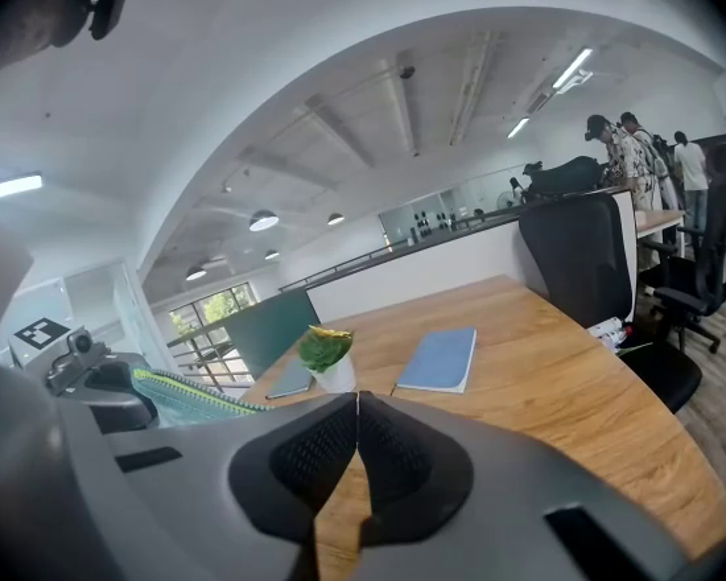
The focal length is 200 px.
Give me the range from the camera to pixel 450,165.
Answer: Approx. 473.1 centimetres
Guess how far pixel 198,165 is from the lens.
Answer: Approx. 112.6 centimetres
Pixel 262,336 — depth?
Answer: Approx. 117.1 centimetres
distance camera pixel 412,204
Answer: Approx. 537.8 centimetres
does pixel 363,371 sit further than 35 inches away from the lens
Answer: No
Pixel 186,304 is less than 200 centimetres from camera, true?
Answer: No
